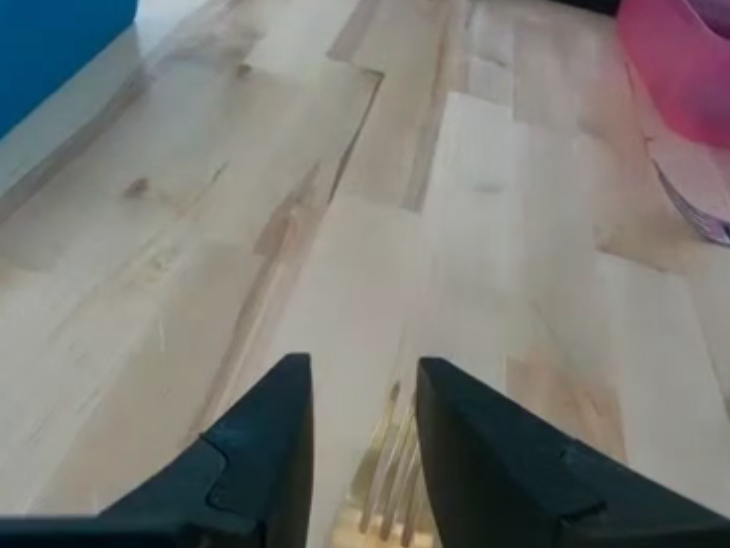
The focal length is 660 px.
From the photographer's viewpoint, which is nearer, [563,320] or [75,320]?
[75,320]

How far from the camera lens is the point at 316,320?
25.3 centimetres

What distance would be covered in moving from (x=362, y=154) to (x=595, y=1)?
1.439 ft

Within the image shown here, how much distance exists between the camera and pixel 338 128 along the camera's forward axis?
0.372 meters

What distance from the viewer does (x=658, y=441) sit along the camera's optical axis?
247mm

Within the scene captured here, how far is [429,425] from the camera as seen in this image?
0.317 feet

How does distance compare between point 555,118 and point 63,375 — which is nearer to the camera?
point 63,375

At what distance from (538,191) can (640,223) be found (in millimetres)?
56

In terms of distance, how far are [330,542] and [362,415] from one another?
0.048 meters

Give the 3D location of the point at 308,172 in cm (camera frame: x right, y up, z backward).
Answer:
(-2.9, 5.1, -33.0)

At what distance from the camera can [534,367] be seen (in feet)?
0.858

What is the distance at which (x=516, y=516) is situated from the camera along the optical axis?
0.070 metres

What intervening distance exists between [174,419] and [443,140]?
9.67 inches

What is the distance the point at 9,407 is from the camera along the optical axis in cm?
19.3

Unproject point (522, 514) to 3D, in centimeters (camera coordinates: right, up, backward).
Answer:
(1.6, -2.4, -6.8)

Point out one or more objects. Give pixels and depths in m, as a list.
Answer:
- all-gold fork (383, 516): 0.187 m

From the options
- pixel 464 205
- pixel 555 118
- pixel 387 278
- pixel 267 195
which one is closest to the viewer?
pixel 387 278

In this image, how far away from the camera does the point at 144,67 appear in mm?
379
